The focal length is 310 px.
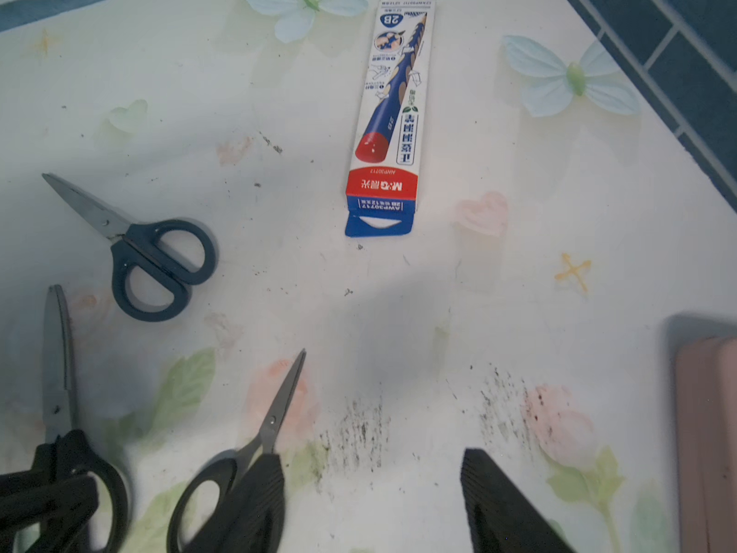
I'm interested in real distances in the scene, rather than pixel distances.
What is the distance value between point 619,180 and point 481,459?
0.750 ft

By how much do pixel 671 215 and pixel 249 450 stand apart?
304mm

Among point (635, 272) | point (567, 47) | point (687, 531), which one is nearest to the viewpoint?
point (687, 531)

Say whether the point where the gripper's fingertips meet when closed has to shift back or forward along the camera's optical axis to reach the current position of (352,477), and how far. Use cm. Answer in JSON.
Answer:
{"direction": "forward", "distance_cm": 7.5}

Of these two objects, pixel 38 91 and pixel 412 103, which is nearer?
pixel 412 103

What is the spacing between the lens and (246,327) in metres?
0.198

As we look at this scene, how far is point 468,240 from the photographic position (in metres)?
0.212

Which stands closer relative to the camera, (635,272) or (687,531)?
(687,531)

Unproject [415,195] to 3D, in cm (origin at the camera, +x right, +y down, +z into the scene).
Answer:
(3.0, -4.9, 20.5)

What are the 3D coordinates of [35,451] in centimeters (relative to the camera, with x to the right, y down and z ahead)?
(-19.2, 9.4, 17.1)

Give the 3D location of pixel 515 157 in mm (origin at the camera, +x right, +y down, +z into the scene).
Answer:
(107, -81, 232)

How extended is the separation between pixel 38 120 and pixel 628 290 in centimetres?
47.4

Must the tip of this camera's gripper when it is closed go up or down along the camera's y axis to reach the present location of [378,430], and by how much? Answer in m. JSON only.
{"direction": "down", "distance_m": 0.030}

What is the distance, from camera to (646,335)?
0.189 metres

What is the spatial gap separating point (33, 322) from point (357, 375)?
8.86 inches

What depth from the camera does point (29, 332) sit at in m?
0.202

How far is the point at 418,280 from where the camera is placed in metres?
0.204

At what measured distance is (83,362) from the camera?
194 mm

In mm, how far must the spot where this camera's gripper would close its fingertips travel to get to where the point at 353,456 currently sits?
89

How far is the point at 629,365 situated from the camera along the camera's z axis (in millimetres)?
184

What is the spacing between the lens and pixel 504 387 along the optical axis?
182 mm

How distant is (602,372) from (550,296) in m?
0.048

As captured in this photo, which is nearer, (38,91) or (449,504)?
(449,504)

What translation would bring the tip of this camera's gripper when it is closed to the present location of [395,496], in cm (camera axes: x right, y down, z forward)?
(1.6, 5.8, 7.2)

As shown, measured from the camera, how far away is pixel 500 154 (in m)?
0.233

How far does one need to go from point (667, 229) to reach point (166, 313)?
33.6cm

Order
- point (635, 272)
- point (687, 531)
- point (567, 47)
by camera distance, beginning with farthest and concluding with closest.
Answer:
point (567, 47) > point (635, 272) > point (687, 531)
